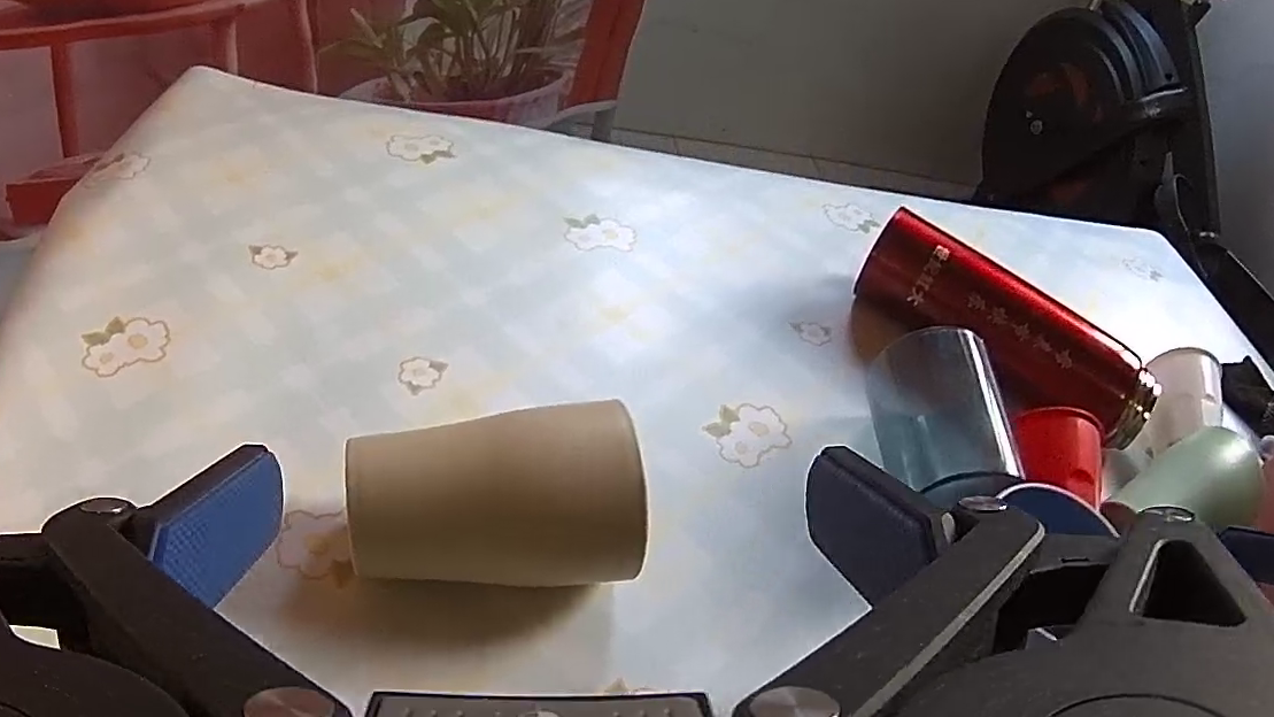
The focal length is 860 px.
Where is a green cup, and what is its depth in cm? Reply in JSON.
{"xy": [1204, 473], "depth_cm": 33.6}
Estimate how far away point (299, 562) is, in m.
0.311
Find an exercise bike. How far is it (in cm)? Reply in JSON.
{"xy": [1096, 121], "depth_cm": 118.5}
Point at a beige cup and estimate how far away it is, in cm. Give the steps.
Location: (522, 494)
Edge pixels: (347, 517), (645, 487)
Size in the image = sqrt((645 - 347)**2 + (517 - 487)**2) = 300 px
Physical size ~ 10.3 cm
Depth = focal length * physical size / size in the image = 860 * 10.3 / 300 = 29.5 cm
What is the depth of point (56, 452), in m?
0.323
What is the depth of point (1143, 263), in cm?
63.4
